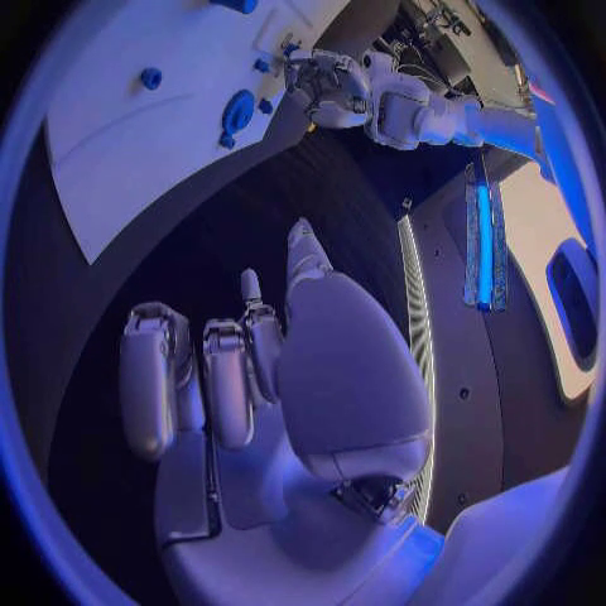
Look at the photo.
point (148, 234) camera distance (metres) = 0.196
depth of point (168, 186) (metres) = 0.174
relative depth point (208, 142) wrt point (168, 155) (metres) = 0.050
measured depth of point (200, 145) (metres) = 0.178
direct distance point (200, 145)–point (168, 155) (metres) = 0.057
